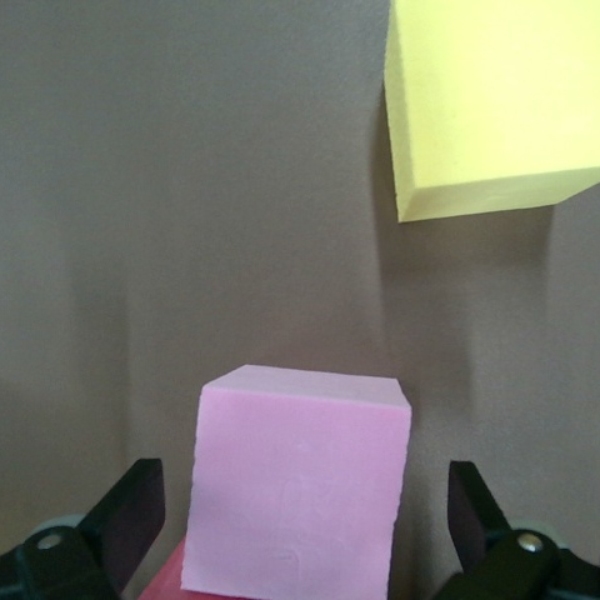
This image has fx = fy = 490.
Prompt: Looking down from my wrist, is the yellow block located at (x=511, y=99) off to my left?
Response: No.

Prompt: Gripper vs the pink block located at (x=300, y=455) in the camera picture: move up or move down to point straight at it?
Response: Up.

